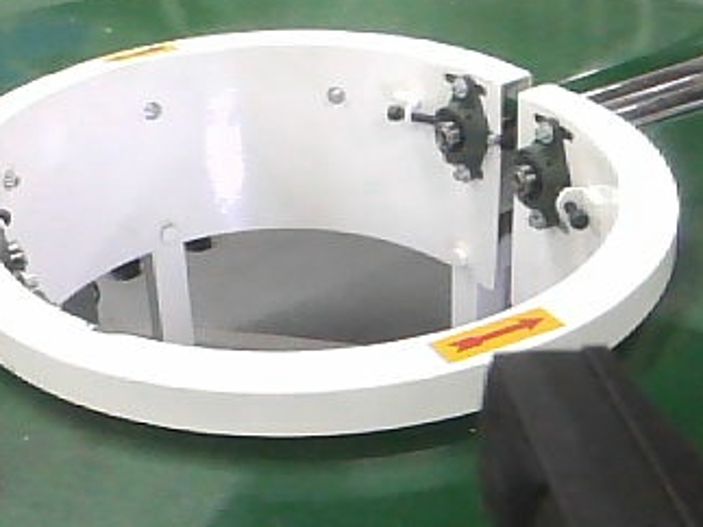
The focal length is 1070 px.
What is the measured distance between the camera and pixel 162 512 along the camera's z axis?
59.5 cm

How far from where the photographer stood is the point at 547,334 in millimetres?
660

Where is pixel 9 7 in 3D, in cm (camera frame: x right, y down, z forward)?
(-47.3, -35.3, 142.8)

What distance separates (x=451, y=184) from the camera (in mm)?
1101

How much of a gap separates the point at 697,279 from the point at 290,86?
519 millimetres

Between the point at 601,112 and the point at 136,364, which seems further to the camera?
the point at 601,112

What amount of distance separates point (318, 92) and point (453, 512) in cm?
64.4

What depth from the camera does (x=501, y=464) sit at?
0.375 ft

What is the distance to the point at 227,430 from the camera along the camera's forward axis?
633mm

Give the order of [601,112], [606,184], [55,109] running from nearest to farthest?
[606,184]
[601,112]
[55,109]

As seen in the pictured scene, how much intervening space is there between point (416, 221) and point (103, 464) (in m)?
0.602

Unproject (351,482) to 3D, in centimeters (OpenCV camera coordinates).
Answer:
(-0.1, 12.0, 61.6)

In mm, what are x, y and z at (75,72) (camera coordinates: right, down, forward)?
(-286, -196, 1080)

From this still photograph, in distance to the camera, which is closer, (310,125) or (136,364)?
(136,364)

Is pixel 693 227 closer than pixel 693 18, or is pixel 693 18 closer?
pixel 693 227

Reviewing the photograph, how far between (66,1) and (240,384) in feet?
3.204

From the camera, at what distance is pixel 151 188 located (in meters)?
1.166

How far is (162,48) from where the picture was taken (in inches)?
44.62

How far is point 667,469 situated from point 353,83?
1050mm

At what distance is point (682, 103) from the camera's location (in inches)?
41.60

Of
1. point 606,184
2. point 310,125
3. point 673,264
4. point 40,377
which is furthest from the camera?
point 310,125

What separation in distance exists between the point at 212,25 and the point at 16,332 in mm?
739

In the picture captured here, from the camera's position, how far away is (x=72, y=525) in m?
0.587
